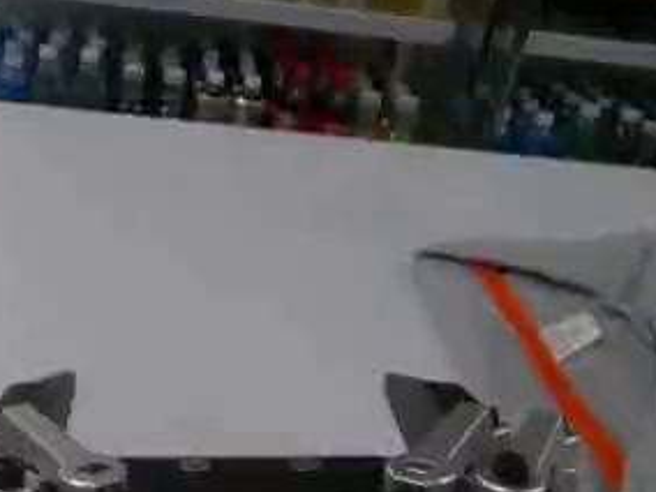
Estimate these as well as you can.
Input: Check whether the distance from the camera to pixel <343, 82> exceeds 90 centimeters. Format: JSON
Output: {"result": true}
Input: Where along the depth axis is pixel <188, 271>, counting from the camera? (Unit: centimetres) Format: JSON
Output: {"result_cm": 40}
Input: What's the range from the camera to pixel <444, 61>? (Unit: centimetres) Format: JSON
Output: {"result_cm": 143}
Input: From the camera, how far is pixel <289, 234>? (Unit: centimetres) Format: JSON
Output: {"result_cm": 46}
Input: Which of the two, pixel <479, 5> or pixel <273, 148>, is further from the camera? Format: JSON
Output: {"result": "pixel <479, 5>"}
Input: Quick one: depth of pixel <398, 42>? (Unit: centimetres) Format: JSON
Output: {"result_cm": 164}
